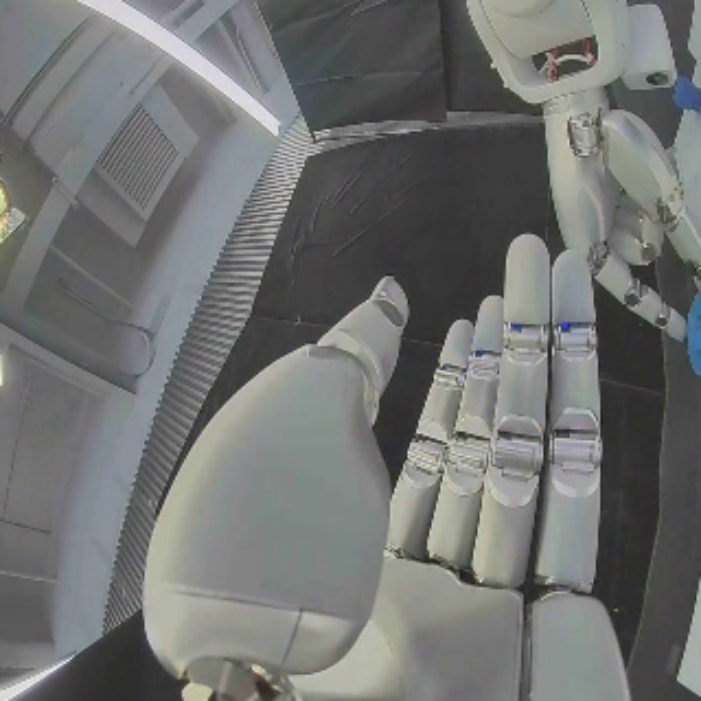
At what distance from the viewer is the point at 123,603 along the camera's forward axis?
0.98 metres

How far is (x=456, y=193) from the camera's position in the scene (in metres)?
0.93

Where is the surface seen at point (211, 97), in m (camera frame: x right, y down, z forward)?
(-1.105, -1.624, 1.939)

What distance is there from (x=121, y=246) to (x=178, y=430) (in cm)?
115.3

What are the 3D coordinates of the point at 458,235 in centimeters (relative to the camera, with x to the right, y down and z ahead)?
(33.1, -29.1, 86.3)

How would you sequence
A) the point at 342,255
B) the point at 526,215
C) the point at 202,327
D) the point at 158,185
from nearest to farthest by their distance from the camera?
the point at 526,215, the point at 342,255, the point at 202,327, the point at 158,185

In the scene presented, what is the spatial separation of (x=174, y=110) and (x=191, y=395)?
5.558ft

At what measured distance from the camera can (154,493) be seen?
1117mm

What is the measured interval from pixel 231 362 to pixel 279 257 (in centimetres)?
41.2

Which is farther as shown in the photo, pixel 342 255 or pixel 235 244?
pixel 235 244

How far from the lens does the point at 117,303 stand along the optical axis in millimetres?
1556

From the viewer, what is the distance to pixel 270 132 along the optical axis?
74.86 inches

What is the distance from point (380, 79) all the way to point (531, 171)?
2.185ft

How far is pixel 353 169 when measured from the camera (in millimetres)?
1240

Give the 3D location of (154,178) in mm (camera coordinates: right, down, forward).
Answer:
(-1319, -953, 1666)

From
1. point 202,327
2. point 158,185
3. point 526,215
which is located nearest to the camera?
point 526,215

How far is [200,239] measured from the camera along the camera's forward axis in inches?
64.58

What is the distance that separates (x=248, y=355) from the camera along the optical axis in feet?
3.68

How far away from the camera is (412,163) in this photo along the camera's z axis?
1081 millimetres

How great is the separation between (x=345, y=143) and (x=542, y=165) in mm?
920

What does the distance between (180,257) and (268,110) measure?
101.7 centimetres

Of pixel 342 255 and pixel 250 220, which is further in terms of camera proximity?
pixel 250 220

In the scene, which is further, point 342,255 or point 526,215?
point 342,255
